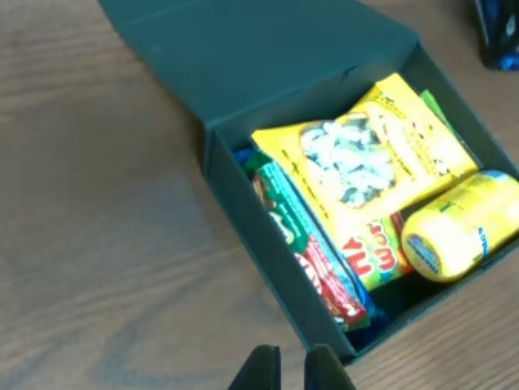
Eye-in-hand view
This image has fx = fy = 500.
Along the gripper's pointing direction, how far is the fingertip plane from the small yellow packet at (372, 160)?
Answer: 29.8 centimetres
Left of the end effector or right of it, where's the small yellow packet at (372, 160)?
Answer: right
